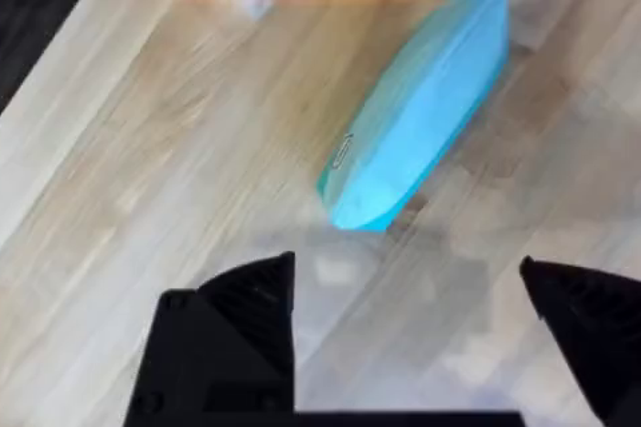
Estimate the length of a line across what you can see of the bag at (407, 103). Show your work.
Real size ≈ 8.1 cm
Edge pixels: (377, 82), (455, 138)
Size in pixels = √((455 - 377)² + (138 - 82)²) = 96 px
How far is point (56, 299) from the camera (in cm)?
49.7
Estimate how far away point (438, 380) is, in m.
0.444
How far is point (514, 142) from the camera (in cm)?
44.3
